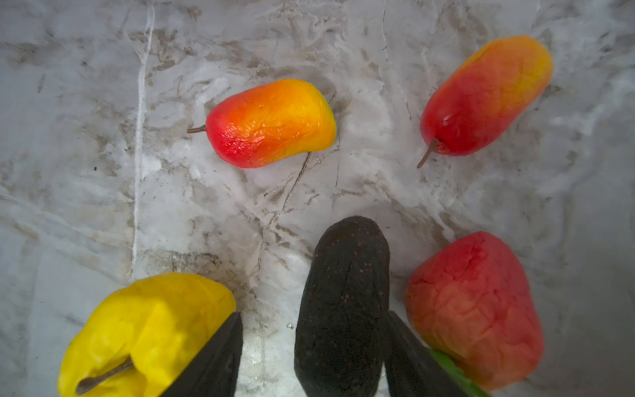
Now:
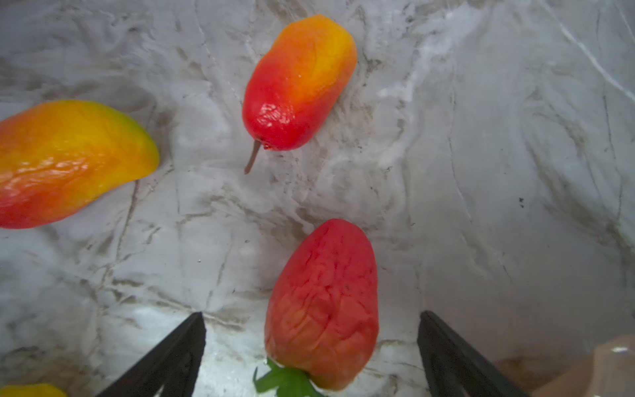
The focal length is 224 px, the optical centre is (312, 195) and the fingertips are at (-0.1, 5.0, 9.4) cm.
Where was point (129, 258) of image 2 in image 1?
[291, 211]
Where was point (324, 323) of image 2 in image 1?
[491, 322]
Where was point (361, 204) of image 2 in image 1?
[508, 227]
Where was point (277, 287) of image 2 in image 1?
[432, 275]
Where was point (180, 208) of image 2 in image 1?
[338, 183]
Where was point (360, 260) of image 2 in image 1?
[518, 279]
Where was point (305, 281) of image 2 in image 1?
[473, 278]
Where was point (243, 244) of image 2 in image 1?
[384, 229]
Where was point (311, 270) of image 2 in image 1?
[477, 270]
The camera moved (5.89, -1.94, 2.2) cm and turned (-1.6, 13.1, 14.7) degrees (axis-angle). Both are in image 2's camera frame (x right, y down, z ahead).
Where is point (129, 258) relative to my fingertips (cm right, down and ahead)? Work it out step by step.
Match in image 1: (291, 211)
Lens distortion: small
Corrected for the turn = (291, 211) rotated by (1.6, -13.1, -14.7) degrees = (242, 217)
Disparity in x = 242 − 129 = 113 px
Pixels from centre = 242 − 312 = -70 px
Depth = (focal length × move right − pixels from centre × move ahead) ÷ disparity = (224 × 5.89 − (-70) × 2.2) ÷ 113 = (1319.36 − (-154)) ÷ 113 = 1473.36 ÷ 113 = 13.0 cm
Right of the camera ≈ -10.7 cm
Down from the camera ≈ 3.4 cm
From the fingertips = (right, down, depth) − fingertips = (-10.7, 3.4, 13.0) − (-0.1, 5.0, 9.4) = (-10.6, -1.6, 3.6) cm
Between the fingers? no
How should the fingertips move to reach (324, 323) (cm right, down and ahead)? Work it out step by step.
Match in image 1: (491, 322)
Lens distortion: small
Corrected for the turn = (491, 322) rotated by (1.6, -13.1, -14.7) degrees = (438, 261)
Disparity in x = 438 − 324 = 114 px
Pixels from centre = 438 − 312 = 126 px
Depth = (focal length × move right − pixels from centre × move ahead) ÷ disparity = (224 × 5.89 − 126 × 2.2) ÷ 114 = (1319.36 − 277.2) ÷ 114 = 1042.16 ÷ 114 = 9.1 cm
Right of the camera ≈ 0.5 cm
Down from the camera ≈ 4.9 cm
From the fingertips = (right, down, depth) − fingertips = (0.5, 4.9, 9.1) − (-0.1, 5.0, 9.4) = (0.6, -0.1, -0.3) cm
Between the fingers? yes
